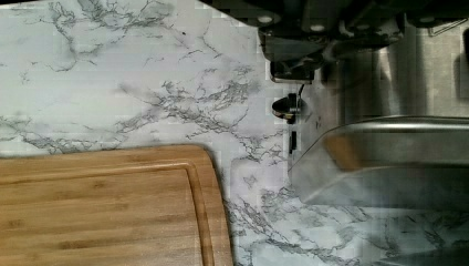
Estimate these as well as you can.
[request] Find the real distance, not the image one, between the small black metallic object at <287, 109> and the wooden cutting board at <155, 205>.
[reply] 147 mm
